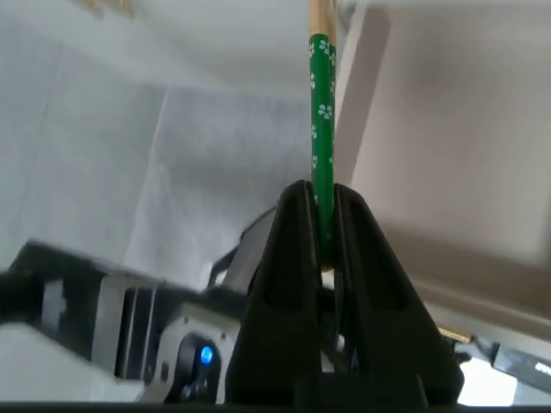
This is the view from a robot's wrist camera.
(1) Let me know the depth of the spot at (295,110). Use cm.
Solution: 99.9 centimetres, roughly.
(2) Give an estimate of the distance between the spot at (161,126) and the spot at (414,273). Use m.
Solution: My estimate is 0.973 metres.
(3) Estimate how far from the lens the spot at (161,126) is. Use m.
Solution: About 1.251 metres from the camera.
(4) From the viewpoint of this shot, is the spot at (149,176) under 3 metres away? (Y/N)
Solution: Y
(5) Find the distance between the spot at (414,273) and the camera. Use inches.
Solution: That's 22.6 inches.
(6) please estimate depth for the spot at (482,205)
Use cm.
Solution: About 52.8 centimetres from the camera.
